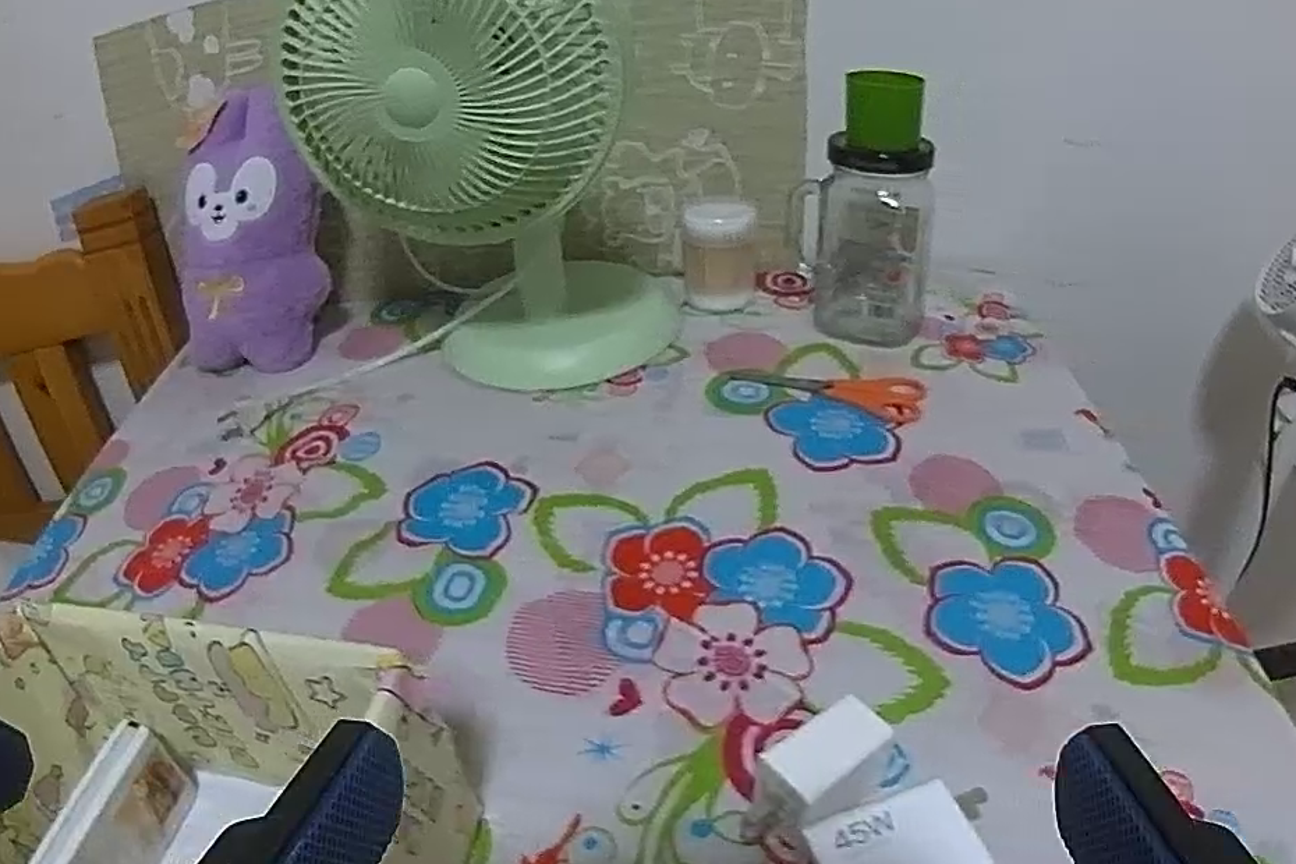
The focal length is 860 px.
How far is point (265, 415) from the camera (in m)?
0.544
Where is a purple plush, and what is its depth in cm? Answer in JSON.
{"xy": [247, 238], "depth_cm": 54.4}
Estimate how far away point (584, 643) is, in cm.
38.4
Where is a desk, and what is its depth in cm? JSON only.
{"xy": [595, 461], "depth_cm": 49.3}
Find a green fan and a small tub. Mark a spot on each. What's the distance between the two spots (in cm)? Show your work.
Green fan: pixel (456, 127), depth ≈ 40.8 cm
Small tub: pixel (721, 255), depth ≈ 61.8 cm
Gap in the image plane ≈ 14.0 cm
Depth gap = 61.8 - 40.8 = 21.0 cm
Straight-line distance = √(gap in the image plane² + depth gap²) = √(14.0² + 21.0²) = 25.2 cm
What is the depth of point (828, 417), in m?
0.527
